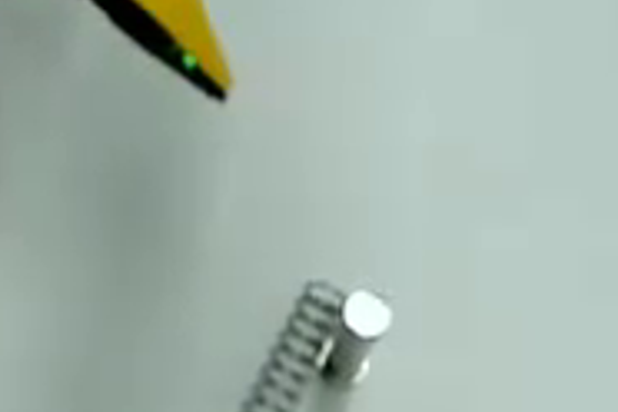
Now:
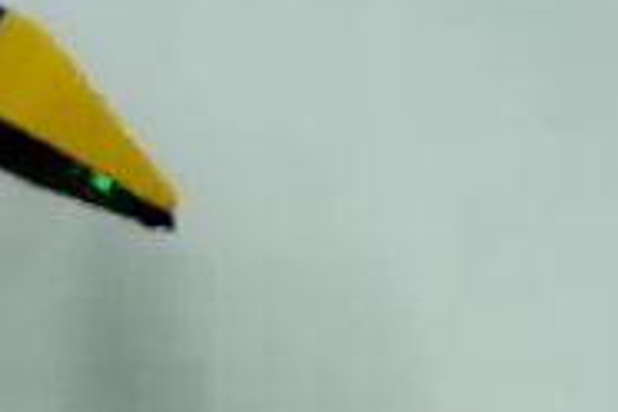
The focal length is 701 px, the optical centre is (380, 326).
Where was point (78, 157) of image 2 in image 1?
[178, 40]
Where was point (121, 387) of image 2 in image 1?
[146, 194]
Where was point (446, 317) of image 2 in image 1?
[387, 211]
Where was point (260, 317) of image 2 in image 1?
[258, 173]
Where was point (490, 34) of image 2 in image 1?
[494, 18]
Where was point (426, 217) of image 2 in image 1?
[396, 139]
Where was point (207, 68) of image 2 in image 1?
out of view
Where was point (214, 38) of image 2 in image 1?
out of view
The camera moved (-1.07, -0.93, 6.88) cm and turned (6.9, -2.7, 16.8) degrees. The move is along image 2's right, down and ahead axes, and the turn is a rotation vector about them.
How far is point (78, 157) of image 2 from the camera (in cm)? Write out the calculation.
Same point in image 1: (178, 40)
Lens distortion: too large to triangulate
Depth by eye ~ 10.6 cm
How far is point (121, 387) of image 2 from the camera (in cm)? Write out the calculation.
Same point in image 1: (146, 194)
Lens distortion: too large to triangulate
Depth by eye ~ 16.8 cm
